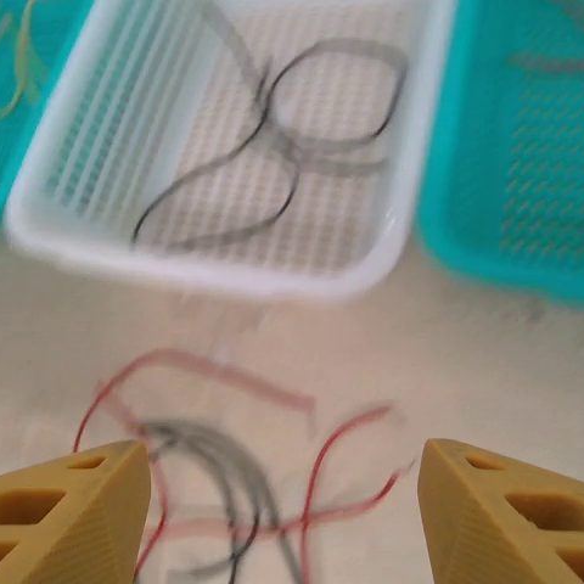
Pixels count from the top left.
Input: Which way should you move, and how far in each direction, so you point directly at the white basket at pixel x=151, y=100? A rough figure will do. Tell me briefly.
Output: Go 5 in to the left and 1 in up.
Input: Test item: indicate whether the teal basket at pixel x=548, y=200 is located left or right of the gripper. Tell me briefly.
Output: Right!
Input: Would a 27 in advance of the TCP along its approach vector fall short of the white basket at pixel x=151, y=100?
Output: No
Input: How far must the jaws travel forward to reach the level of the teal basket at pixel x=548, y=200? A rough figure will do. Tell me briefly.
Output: Something like 10 in.
